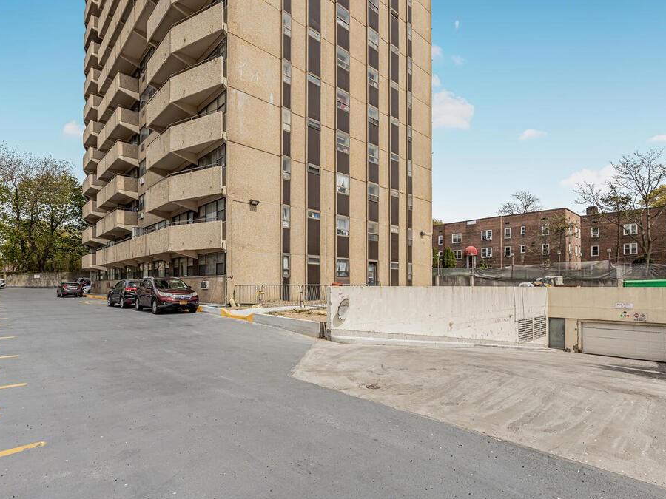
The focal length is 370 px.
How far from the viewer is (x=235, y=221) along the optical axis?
2021 cm

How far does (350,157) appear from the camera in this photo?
1066 inches

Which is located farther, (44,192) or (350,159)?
(44,192)

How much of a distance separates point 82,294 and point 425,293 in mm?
36036

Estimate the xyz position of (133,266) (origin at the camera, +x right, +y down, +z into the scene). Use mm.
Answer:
(-18423, 1585, 33104)

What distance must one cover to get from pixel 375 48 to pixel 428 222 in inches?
615

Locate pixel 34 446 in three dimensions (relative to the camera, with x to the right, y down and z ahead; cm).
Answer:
(-314, 207, 374)

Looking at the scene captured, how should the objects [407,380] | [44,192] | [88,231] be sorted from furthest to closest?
[44,192], [88,231], [407,380]

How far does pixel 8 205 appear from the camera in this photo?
175 ft

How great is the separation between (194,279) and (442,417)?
20265 millimetres

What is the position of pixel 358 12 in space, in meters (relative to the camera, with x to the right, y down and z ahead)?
(1.93, -18.27, 28.47)

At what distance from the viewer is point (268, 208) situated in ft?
71.7

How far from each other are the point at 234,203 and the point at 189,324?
8524 millimetres

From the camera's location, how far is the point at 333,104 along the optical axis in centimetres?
2598

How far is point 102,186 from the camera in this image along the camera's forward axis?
3950cm

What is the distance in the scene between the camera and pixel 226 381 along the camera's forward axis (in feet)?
20.8

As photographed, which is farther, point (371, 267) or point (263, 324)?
point (371, 267)

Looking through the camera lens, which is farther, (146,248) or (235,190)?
(146,248)

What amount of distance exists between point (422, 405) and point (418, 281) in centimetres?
2824

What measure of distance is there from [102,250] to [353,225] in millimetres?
26859

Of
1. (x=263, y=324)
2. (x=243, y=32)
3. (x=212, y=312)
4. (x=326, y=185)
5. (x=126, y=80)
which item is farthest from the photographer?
(x=126, y=80)

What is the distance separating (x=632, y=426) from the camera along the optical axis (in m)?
4.99

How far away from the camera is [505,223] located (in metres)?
58.3
